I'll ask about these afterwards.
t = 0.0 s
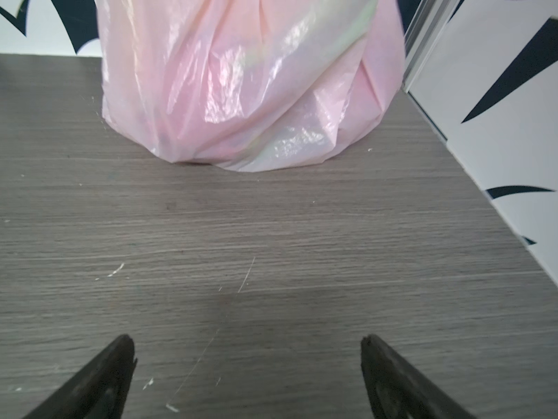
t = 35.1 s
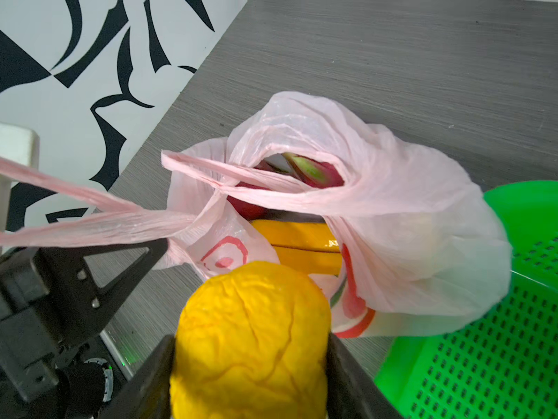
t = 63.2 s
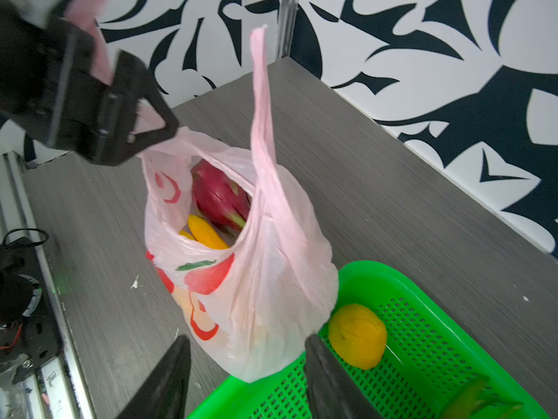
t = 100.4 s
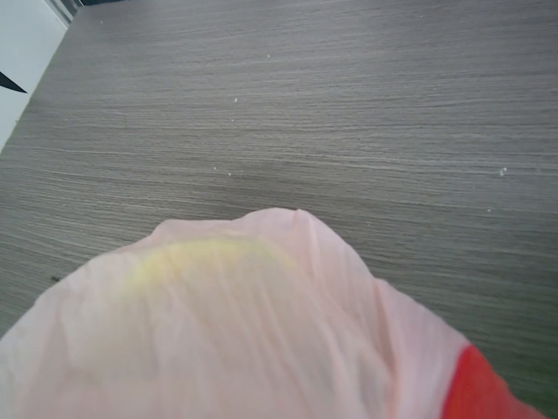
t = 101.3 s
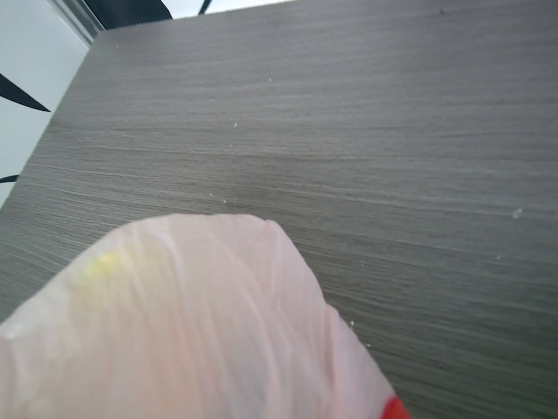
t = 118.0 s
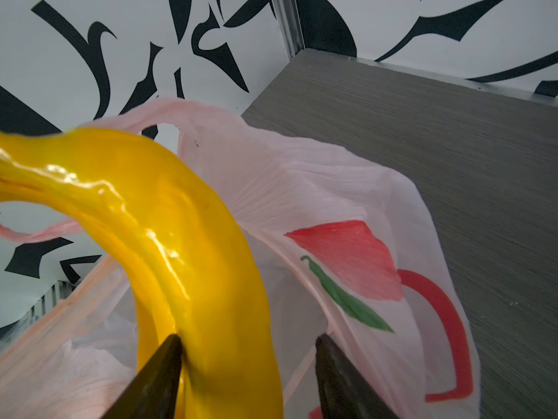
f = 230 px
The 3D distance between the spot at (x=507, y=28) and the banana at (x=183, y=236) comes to 0.448 m.
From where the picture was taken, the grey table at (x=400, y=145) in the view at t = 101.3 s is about 0.183 m away.
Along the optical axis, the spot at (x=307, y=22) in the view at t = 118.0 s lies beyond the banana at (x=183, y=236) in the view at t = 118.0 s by 0.439 m.
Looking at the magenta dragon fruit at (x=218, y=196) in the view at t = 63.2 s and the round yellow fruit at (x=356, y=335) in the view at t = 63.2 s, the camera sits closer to the round yellow fruit.
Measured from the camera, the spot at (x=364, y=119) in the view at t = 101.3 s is 0.196 m away.
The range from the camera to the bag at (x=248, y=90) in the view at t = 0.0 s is 0.147 m.
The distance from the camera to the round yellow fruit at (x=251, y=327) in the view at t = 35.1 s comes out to 0.079 m.
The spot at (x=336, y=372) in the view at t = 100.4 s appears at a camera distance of 0.084 m.
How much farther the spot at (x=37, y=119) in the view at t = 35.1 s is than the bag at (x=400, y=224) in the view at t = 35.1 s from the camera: 0.201 m.
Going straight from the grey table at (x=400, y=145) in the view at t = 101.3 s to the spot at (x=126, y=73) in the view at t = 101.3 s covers 0.324 m.
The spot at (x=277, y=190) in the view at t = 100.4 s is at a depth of 0.183 m.
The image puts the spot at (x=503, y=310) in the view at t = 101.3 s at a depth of 0.139 m.
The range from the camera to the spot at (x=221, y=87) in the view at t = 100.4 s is 0.225 m.
